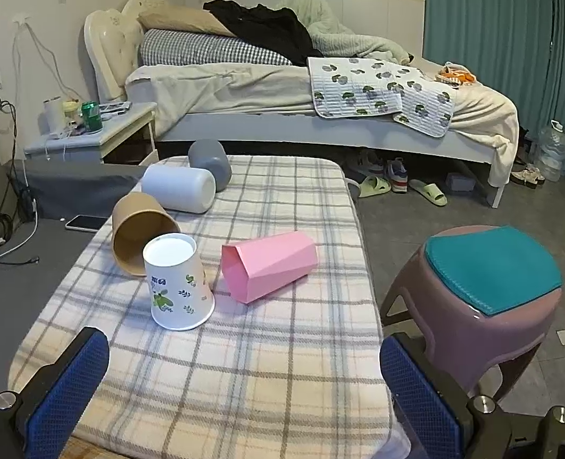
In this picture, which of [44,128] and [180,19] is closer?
[44,128]

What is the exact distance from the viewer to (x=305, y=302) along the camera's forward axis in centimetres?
35.6

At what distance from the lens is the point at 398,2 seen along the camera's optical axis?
218.0cm

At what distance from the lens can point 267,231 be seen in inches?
18.35

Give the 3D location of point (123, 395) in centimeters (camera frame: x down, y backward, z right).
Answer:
(15.2, -24.5, -14.1)

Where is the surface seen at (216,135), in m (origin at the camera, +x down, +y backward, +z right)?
(-0.437, -1.452, -0.299)

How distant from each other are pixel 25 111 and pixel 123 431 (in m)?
1.271

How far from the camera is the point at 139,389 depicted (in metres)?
0.253

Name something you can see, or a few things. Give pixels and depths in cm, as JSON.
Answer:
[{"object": "white floral cup", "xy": [178, 283], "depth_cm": 29.0}, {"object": "pink cup", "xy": [268, 266], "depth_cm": 32.9}]

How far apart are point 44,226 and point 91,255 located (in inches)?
22.77

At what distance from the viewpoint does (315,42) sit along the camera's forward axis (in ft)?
5.281

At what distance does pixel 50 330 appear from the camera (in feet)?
0.956

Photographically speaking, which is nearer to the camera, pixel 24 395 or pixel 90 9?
pixel 24 395

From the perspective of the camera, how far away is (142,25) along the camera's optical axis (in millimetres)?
1471

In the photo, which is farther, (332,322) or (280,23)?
(280,23)

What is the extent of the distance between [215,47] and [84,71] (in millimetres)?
656

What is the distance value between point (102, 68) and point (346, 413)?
162.5 centimetres

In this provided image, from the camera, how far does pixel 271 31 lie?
142.3cm
